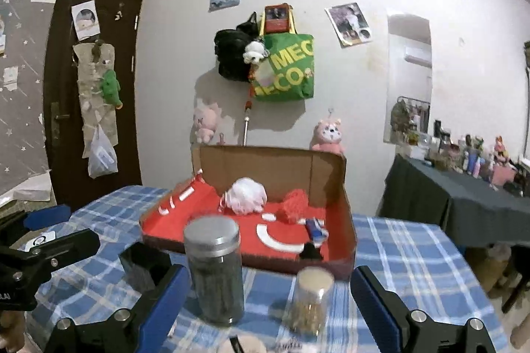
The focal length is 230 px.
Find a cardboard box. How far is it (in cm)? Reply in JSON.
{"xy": [284, 170], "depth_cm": 53.0}
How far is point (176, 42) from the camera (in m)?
1.17
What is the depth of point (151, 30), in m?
1.15
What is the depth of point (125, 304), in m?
0.25
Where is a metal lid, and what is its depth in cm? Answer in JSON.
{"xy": [211, 236], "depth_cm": 20.4}
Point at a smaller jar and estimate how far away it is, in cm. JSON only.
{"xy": [314, 283], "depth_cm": 21.8}
